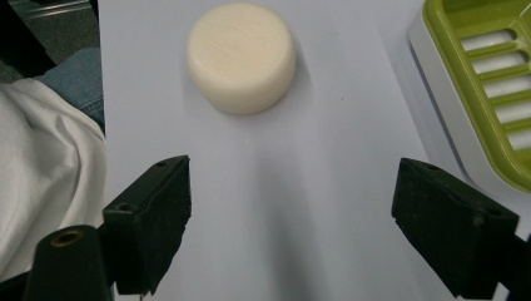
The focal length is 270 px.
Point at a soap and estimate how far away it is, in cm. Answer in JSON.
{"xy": [242, 57], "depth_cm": 15.2}
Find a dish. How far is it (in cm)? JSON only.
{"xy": [495, 80], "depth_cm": 17.2}
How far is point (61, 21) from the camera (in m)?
1.047
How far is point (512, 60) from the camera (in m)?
0.177
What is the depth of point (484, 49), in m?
0.175
